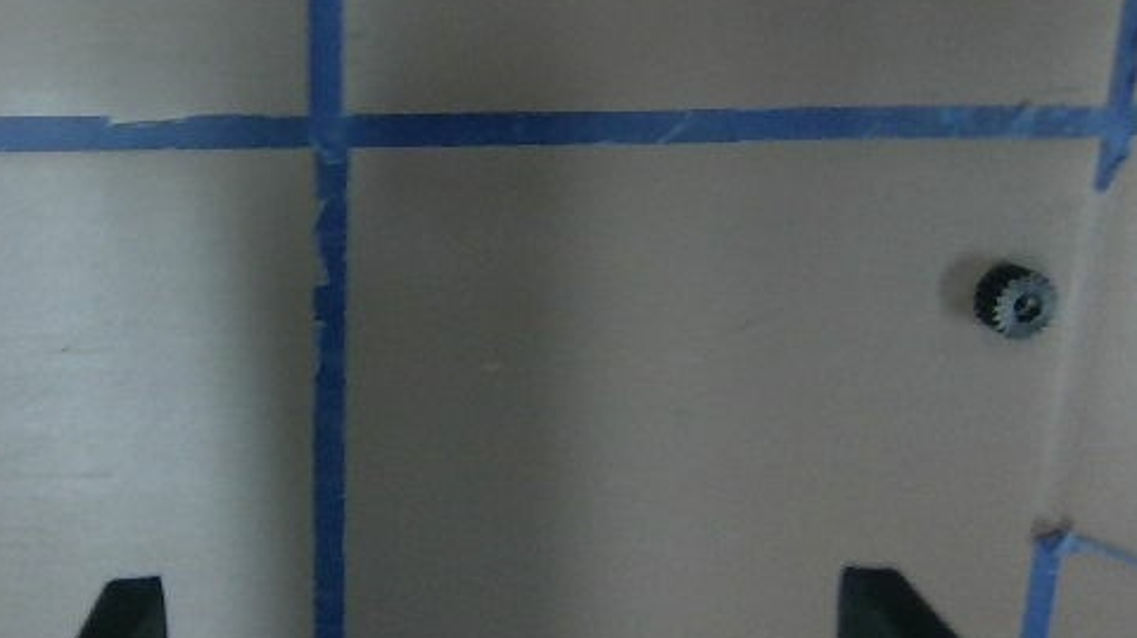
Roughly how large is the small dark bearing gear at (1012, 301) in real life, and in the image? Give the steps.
Actual span: about 2.6 cm
Edge pixels: (976, 301), (1055, 301)
Span in the image = 1055 - 976 = 79 px
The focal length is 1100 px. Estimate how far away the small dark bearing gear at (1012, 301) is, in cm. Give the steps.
Depth = focal length * actual span / span in the image = 1100 * 2.6 / 79 = 36.2 cm
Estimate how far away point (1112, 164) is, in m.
0.343
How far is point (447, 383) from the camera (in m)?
0.343
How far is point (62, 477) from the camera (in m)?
0.341
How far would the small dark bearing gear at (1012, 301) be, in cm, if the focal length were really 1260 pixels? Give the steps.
Depth = focal length * actual span / span in the image = 1260 * 2.6 / 79 = 41.5 cm
